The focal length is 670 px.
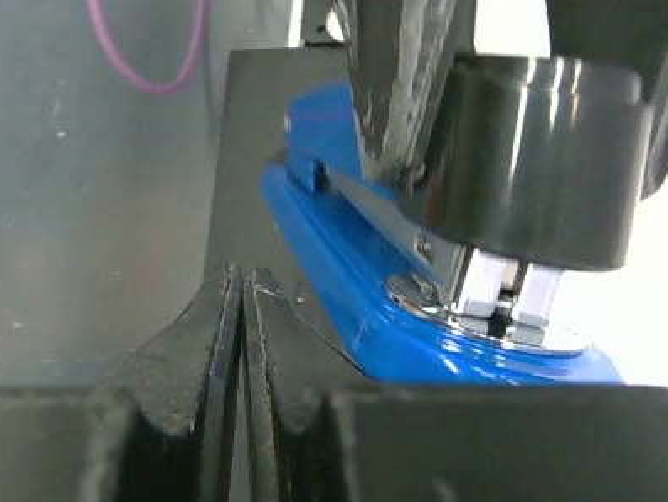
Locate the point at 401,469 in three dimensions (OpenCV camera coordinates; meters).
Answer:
(0.003, 0.010, 0.033)

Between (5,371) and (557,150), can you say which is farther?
(5,371)

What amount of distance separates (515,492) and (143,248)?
17.88 inches

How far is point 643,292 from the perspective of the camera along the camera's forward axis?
0.394 metres

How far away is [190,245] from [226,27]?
16.3cm

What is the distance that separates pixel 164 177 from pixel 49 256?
10.8 centimetres

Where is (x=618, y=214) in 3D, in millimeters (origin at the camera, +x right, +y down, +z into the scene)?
(45, -6, 110)

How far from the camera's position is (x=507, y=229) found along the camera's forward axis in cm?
11.2

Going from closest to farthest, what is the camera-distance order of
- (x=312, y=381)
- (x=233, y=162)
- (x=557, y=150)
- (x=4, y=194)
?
(x=312, y=381) → (x=557, y=150) → (x=233, y=162) → (x=4, y=194)

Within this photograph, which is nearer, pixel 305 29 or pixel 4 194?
pixel 305 29

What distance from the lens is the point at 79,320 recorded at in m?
0.466

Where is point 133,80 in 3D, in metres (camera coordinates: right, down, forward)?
(-0.153, -0.130, 0.484)

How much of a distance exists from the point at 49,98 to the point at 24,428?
1.736 ft

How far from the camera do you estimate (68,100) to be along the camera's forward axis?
0.496 meters

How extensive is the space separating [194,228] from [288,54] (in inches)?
5.46

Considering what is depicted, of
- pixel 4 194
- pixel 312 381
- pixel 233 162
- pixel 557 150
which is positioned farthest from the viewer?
pixel 4 194

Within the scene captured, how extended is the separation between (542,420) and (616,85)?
0.279 ft

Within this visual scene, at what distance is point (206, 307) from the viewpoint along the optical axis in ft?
0.372

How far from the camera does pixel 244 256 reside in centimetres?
44.3

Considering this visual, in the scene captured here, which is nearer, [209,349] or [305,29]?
[209,349]

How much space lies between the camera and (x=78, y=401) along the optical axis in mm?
34

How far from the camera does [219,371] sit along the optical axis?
9.3 cm

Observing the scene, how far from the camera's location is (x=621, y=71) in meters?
0.107
